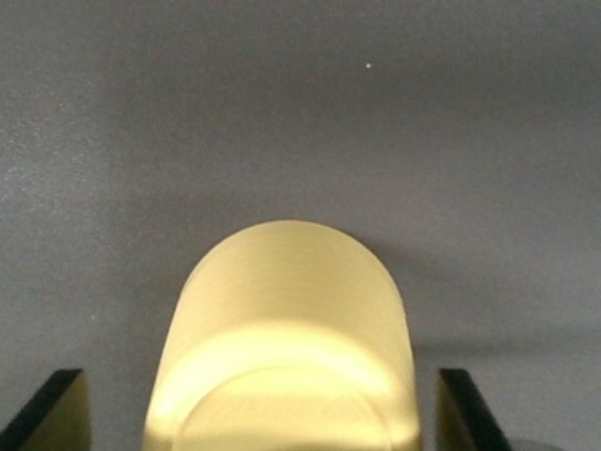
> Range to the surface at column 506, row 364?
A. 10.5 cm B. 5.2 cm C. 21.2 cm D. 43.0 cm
C.
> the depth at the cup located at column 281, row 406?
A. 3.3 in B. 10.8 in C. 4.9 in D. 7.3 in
C.
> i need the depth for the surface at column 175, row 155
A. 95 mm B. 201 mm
B.
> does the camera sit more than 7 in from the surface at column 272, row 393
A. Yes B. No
B.
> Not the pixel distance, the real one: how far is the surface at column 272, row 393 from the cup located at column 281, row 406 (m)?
0.003 m
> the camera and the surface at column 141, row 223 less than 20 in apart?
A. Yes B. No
A.
